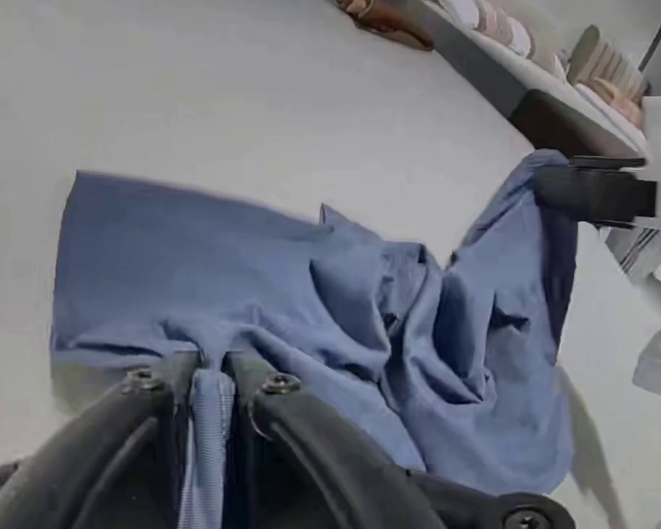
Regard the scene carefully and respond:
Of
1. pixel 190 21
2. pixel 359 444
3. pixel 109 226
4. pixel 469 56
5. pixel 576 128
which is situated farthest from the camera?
pixel 469 56

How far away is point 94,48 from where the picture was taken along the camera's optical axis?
1.264 ft

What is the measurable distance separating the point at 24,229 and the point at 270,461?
9.46 inches

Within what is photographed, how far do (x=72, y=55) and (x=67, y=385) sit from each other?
0.380 metres

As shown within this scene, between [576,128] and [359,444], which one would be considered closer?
[359,444]

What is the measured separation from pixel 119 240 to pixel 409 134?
0.466 m

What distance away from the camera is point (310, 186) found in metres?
0.395

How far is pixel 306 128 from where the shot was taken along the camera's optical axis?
46.6 cm

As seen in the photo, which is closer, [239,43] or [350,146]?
[350,146]

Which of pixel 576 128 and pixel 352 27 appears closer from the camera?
pixel 352 27

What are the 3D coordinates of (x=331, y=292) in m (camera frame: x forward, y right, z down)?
(0.284, 0.001, 0.019)

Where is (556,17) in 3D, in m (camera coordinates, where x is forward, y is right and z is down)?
(3.215, 2.360, -2.174)

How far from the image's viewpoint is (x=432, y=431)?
250mm

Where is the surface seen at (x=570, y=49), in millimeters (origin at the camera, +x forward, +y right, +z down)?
(3565, 2677, -2019)

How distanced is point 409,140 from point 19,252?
0.512m

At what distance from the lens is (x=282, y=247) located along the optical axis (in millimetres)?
305

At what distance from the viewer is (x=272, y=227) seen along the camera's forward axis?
12.66 inches

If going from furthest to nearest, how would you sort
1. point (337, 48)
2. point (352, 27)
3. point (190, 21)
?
point (352, 27) > point (337, 48) > point (190, 21)

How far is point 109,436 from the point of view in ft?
0.230

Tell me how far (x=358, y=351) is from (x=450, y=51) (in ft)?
8.290

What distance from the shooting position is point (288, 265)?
28.9 centimetres

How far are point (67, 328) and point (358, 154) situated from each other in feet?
1.233

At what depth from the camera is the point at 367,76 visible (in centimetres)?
69.2
